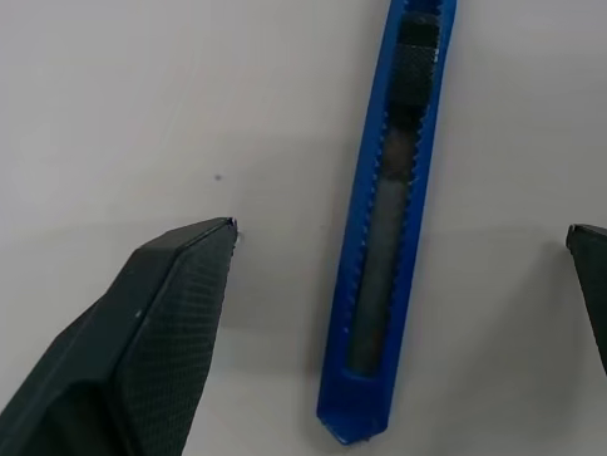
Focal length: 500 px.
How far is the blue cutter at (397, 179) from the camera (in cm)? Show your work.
True size ≈ 1.4 cm
Edge pixels: (356, 172), (425, 184)
Size in pixels = √((425 − 356)² + (184 − 172)²) = 70 px
Depth = focal length × true size / size in pixels = 500 × 1.4 / 70 = 10.0 cm
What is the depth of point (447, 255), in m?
0.102
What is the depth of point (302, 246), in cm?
10.3
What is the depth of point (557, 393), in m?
0.096
